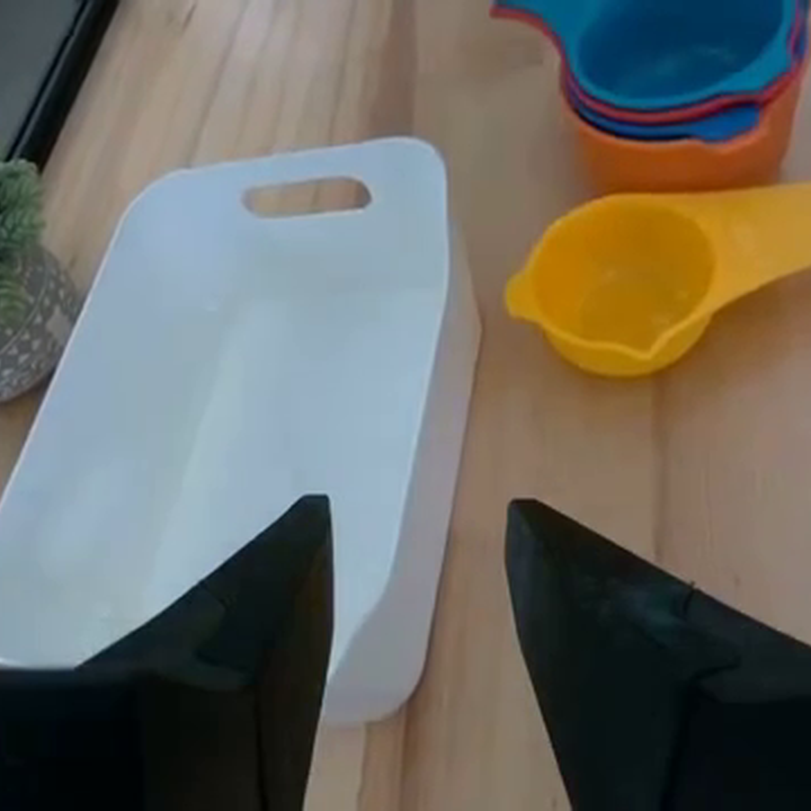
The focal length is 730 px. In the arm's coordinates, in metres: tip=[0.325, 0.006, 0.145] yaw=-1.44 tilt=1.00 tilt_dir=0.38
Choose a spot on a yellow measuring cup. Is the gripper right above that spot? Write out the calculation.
Yellow measuring cup: pixel (649, 257)
Going straight down, the gripper lands at: (571, 725)
Offset right in the picture ~ 0.056 m
Offset up in the picture ~ 0.150 m
Picture right, in the arm's axes = (cos(yaw), sin(yaw)) = (cos(-1.44), sin(-1.44)) = (0.130, -0.991)
Picture up, in the arm's axes = (-sin(yaw), cos(yaw)) = (0.991, 0.130)
Move = offset right * picture right + offset up * picture up = 0.056 * (0.130, -0.991) + 0.150 * (0.991, 0.130) = (0.156, -0.036) m
Goal = tip + move = (0.325, 0.006) + (0.156, -0.036) = (0.481, -0.030) m
Length of the move = sqrt(0.156**2 + (-0.036)**2) = 0.160 m
Lined up (within 0.02 m)? 0.160 >= 0.02, so no
